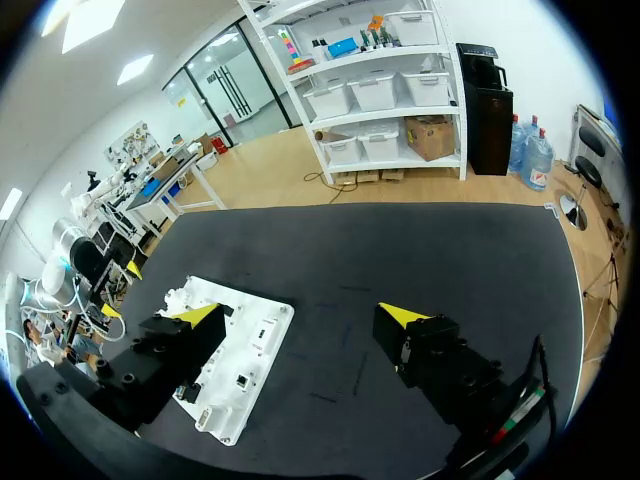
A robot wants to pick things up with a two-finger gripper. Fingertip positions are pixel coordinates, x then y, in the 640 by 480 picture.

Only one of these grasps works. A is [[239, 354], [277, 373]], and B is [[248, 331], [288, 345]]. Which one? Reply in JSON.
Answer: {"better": "B", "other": "misses"}

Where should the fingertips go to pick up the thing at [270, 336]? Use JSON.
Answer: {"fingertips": [[250, 329], [287, 343]]}

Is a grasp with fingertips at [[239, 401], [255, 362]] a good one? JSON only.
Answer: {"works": true}

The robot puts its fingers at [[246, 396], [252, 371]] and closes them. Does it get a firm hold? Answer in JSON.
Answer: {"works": true}

